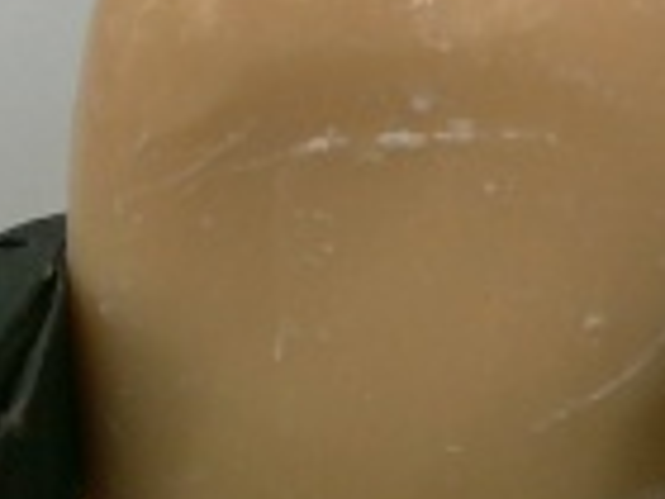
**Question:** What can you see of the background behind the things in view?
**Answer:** Only a plain, pale grey area shows at the upper left.

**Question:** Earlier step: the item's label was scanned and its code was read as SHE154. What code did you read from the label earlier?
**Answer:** SHE154

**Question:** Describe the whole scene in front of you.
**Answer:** A tan, smooth-looking object fills most of the view, and its surface has whitish marks and thin scratches. A dark, shiny shape sits at the lower left, and a plain grey background shows above it. The picture is soft and lacks fine detail.

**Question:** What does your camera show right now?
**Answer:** A blurry close-up of a smooth, tan, rounded object with pale scuffs and scratches, with something dark at the left edge.

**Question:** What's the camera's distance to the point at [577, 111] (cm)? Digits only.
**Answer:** 7.6

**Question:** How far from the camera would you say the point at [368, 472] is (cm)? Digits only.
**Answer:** 7.8

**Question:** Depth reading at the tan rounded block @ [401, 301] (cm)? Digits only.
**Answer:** 7.6

